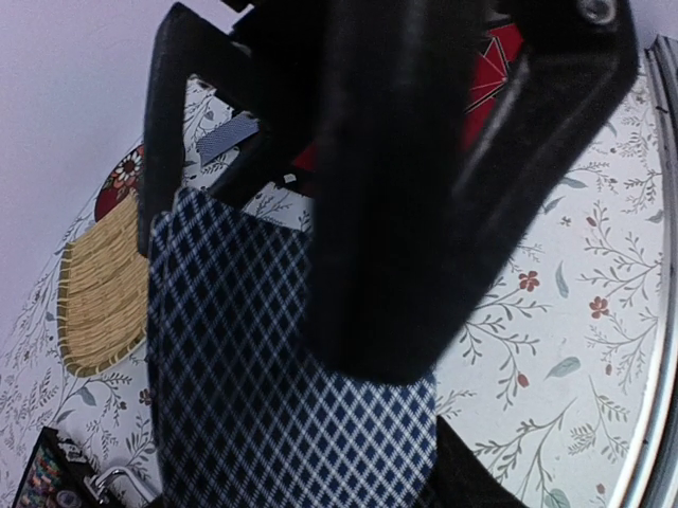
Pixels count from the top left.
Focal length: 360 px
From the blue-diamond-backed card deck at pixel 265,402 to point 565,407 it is 9.3 in.
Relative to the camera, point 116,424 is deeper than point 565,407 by 3.0 in.
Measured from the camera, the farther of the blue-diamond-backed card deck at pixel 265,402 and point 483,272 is the blue-diamond-backed card deck at pixel 265,402.
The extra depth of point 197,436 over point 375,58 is 1.0 in.
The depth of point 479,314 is 9.9 in.
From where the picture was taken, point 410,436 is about 2.7 in away.
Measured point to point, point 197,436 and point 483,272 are 2.1 in apart.
